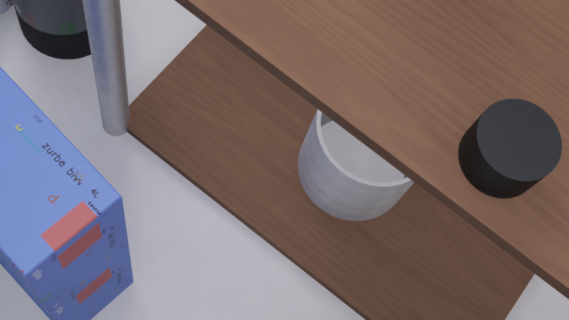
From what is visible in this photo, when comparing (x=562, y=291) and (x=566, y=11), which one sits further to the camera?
(x=566, y=11)

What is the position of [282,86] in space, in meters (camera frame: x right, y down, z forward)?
(-0.001, -0.058, 0.671)

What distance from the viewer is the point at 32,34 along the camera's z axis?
0.639m

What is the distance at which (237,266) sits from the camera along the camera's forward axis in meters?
0.625

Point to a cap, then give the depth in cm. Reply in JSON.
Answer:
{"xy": [509, 148], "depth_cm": 37.8}

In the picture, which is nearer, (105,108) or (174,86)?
(105,108)

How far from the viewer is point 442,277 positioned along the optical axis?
634 millimetres

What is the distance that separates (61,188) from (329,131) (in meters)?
0.283

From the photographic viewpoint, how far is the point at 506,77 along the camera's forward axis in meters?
0.420

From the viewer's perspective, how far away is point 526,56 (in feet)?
1.398

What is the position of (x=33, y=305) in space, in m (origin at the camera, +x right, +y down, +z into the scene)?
(-0.177, 0.103, 0.595)

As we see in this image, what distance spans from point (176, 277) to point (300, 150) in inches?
5.23

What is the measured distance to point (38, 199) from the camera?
0.414m

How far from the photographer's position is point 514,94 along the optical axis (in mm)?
417

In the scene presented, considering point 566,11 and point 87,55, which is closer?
point 566,11

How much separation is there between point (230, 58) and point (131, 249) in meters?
0.171

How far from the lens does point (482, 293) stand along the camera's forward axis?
2.080 feet

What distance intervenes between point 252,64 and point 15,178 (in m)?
0.292
